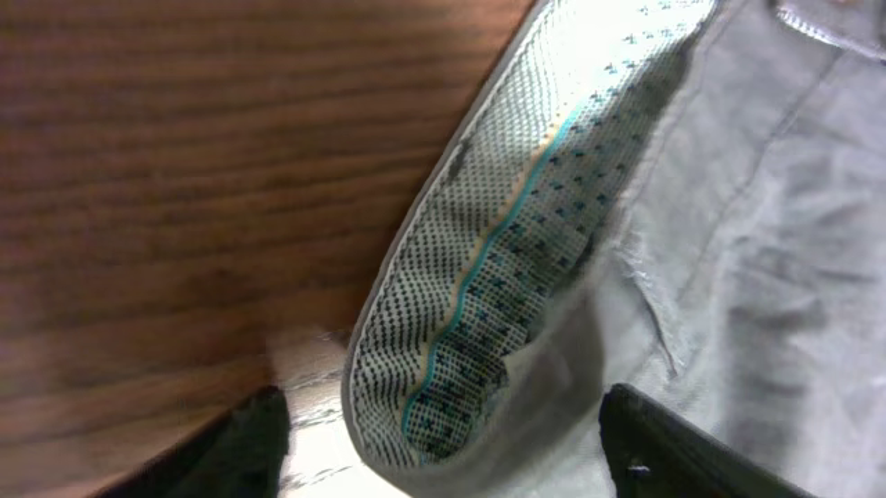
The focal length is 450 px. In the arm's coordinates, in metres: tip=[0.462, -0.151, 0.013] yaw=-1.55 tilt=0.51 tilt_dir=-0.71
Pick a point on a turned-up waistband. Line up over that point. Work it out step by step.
Turned-up waistband: pixel (483, 277)
Where the gripper would land: (416, 377)
Gap right in the image ≈ 0.019 m
Gap up in the image ≈ 0.025 m
Image right, in the arm's axes = (cos(yaw), sin(yaw)) = (cos(-1.55), sin(-1.55)) = (0.021, -1.000)
Image up, in the arm's axes = (-sin(yaw), cos(yaw)) = (1.000, 0.021)
Move = gap right × image right + gap up × image up = 0.019 × (0.021, -1.000) + 0.025 × (1.000, 0.021) = (0.025, -0.018) m
Goal = tip + move = (0.462, -0.151) + (0.025, -0.018) = (0.487, -0.169) m
Distance to move = √(0.025² + (-0.018)²) = 0.031 m
Lined up before moving (within 0.02 m)? 0.031 ≥ 0.02, so no
